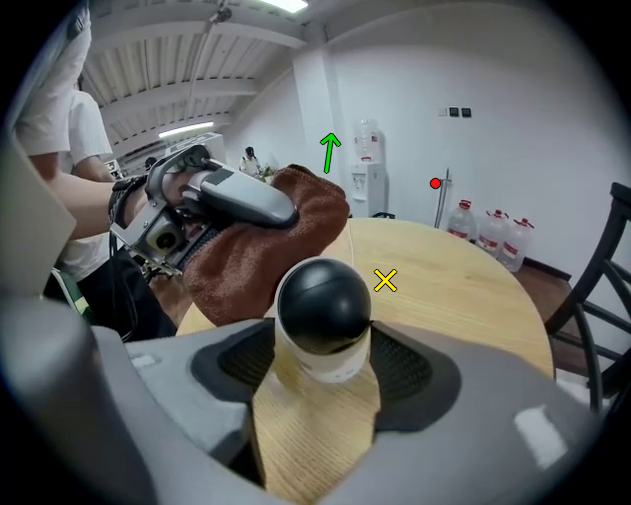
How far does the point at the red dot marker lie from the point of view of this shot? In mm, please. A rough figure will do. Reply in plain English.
The z-distance from the camera to the point at the red dot marker is 1198 mm.
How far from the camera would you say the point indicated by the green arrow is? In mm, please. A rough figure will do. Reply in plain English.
The photo places the point indicated by the green arrow at a depth of 1537 mm.
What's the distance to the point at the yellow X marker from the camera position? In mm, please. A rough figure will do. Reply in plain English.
The distance between the camera and the point at the yellow X marker comes out to 216 mm.
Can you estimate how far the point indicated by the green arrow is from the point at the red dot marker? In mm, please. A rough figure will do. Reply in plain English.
The Euclidean distance from the point at the red dot marker to the point indicated by the green arrow measures 1288 mm.
